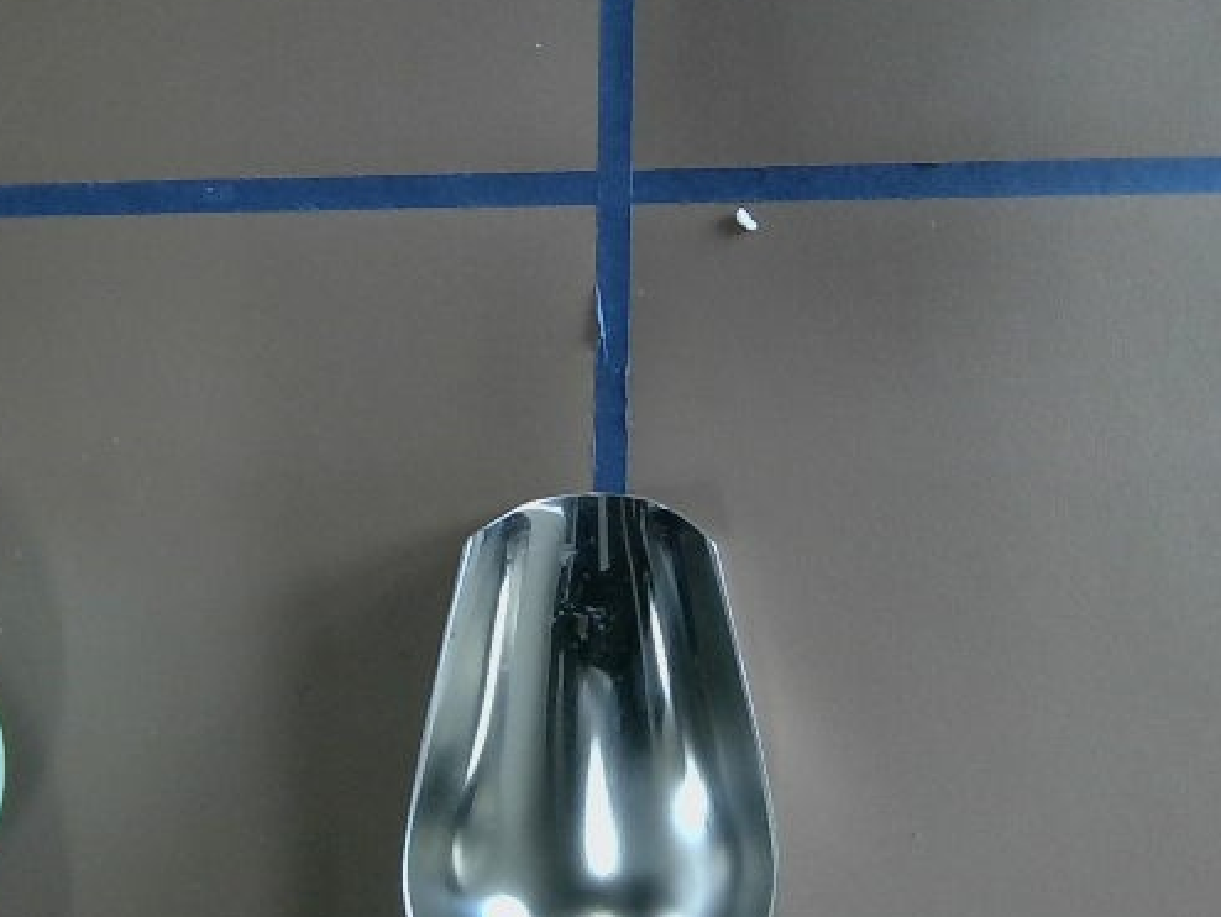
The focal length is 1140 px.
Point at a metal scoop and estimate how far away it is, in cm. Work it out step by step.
Location: (584, 794)
Edge pixels: (419, 758), (769, 808)
Size in the image = √((769 - 419)² + (808 - 758)²) = 354 px
Actual size ≈ 9.5 cm
Depth = focal length · actual size / size in the image = 1140 · 9.5 / 354 = 30.6 cm
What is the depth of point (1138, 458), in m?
0.32
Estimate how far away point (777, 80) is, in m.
0.33
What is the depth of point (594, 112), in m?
0.33
